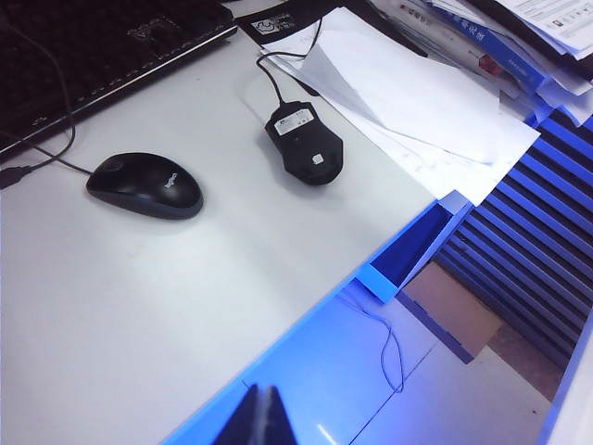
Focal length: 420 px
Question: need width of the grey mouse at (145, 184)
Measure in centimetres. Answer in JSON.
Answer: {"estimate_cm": 6.1}

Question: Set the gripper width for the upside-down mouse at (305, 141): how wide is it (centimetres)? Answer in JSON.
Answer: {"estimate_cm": 6.2}

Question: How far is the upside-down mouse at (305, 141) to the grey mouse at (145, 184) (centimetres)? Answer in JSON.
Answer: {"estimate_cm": 17.5}

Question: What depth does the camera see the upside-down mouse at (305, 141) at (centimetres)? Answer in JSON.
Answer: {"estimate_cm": 46.8}

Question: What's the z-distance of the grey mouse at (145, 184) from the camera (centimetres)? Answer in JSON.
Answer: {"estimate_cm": 39.9}

